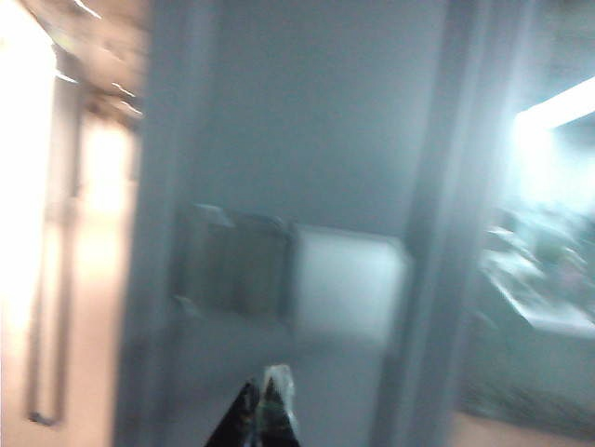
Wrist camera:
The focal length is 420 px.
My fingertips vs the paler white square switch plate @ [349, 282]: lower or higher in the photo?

The fingertips are lower in the photo.

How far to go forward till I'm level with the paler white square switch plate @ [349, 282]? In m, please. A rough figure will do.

0.21m more.

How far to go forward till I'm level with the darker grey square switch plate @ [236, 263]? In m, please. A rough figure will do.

0.24m more.

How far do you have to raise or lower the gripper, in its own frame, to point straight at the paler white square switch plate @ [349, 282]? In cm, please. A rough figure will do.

Move 14cm down.

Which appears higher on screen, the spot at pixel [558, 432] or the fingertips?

The fingertips are higher in the image.

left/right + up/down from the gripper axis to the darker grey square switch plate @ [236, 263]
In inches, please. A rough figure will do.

It's 2in left and 6in down in the gripper's frame.

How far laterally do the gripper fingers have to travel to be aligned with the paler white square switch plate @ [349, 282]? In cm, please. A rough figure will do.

Around 4cm right.

